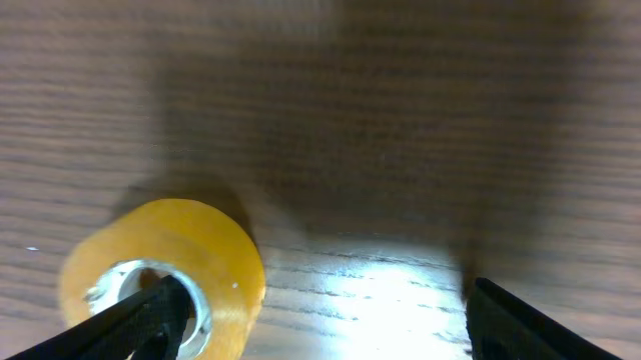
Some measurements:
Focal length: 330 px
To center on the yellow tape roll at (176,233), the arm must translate left.
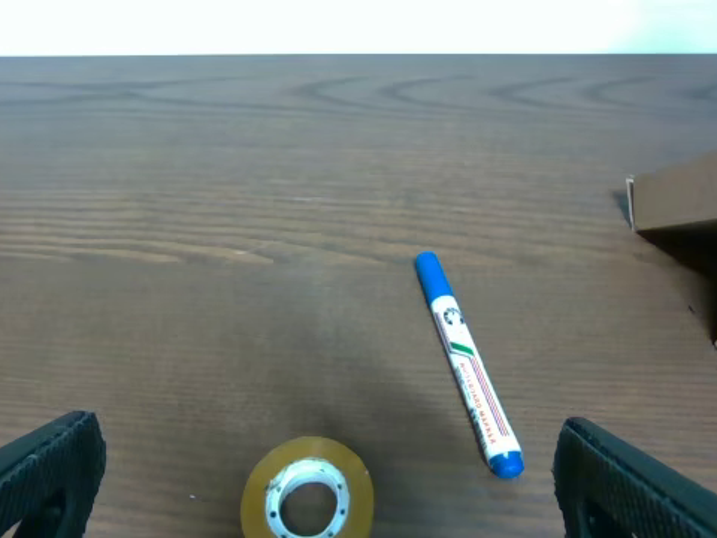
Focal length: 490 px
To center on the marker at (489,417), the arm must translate right.
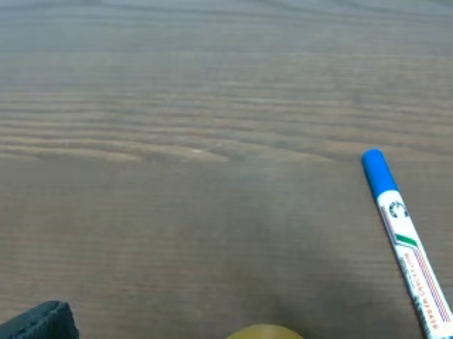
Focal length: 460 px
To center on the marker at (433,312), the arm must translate right.
